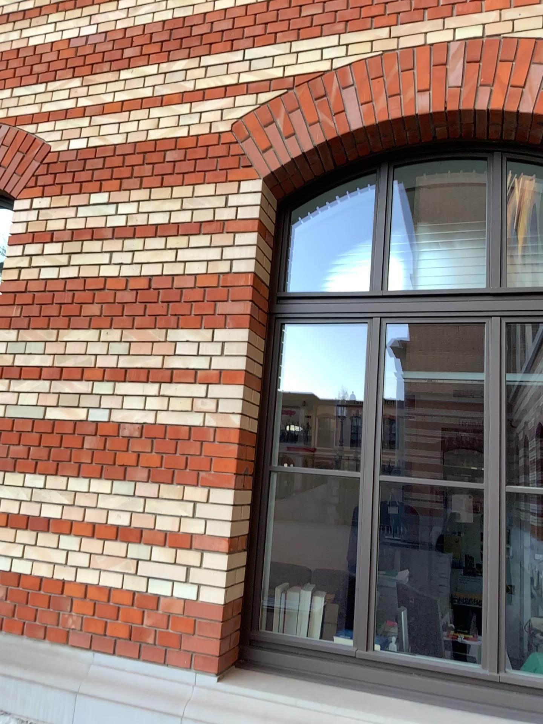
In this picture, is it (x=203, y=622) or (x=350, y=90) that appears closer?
(x=203, y=622)

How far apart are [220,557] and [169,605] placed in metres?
0.31

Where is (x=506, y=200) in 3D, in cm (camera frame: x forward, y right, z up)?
(295, 116, 75)

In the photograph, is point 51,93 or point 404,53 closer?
point 404,53

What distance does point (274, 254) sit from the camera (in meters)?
3.18

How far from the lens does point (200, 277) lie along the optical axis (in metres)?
3.05

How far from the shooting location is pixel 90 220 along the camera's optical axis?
3363 mm

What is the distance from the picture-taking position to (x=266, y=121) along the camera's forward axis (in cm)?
314

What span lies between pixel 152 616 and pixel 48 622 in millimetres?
571

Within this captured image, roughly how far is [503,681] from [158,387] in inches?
78.7

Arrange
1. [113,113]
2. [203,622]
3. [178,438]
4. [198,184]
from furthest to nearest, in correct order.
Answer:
[113,113], [198,184], [178,438], [203,622]

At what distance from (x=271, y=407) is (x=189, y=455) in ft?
1.87

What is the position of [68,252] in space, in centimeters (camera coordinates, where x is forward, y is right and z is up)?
(337, -114, 57)

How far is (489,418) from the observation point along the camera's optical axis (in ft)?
8.93

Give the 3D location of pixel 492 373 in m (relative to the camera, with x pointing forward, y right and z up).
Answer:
(2.76, 1.02, -0.09)

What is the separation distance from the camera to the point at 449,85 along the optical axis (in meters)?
2.86

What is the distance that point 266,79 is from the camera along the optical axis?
3.20 metres

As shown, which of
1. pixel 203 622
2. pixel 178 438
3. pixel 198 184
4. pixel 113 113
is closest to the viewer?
pixel 203 622

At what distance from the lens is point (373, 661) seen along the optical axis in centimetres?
263

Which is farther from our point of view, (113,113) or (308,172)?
(113,113)

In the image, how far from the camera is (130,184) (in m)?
3.33

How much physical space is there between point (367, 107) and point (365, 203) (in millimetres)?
835

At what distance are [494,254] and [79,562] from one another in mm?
2500
